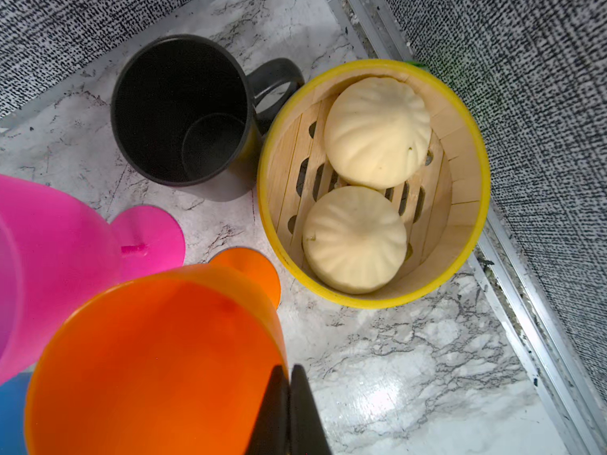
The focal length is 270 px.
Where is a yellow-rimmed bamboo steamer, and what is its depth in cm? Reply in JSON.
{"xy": [371, 303], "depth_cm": 18.6}
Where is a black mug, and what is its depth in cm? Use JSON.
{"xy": [181, 110], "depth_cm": 21.2}
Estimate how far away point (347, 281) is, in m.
0.186
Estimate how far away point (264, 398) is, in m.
0.075
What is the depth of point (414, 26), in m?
0.272
